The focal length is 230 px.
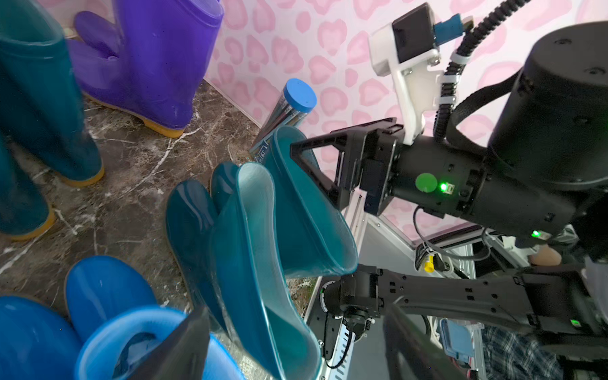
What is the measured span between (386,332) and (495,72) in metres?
0.536

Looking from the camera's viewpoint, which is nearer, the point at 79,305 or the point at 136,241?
the point at 79,305

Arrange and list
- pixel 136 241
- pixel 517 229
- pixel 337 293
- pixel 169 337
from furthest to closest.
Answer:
pixel 337 293
pixel 136 241
pixel 517 229
pixel 169 337

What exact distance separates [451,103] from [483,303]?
0.973ft

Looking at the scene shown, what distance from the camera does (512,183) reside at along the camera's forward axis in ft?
0.531

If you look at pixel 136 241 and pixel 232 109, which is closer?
pixel 136 241

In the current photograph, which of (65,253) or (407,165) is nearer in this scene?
(407,165)

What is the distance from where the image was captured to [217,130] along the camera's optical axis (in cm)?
54.1

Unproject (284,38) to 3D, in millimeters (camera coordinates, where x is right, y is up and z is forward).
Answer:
(-46, 327, 515)

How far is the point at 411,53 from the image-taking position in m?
0.172

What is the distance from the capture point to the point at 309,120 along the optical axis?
62.9cm

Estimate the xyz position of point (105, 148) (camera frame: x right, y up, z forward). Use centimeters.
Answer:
(-36.2, 7.2, 39.6)

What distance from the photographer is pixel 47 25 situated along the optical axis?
0.167 meters

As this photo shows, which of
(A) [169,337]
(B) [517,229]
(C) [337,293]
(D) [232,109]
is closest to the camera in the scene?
(A) [169,337]

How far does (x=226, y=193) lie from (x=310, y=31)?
0.371 m

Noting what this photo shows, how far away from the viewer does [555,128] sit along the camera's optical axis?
0.393 ft

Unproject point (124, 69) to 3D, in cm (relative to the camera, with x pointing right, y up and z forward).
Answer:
(-30.2, 19.0, 36.5)

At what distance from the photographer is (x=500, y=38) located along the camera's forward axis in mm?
404

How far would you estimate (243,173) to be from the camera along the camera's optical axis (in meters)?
0.197

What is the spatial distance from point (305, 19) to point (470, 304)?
0.565m

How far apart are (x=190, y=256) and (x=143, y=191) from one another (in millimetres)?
156

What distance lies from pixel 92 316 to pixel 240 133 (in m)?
0.425

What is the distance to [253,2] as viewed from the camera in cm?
49.1
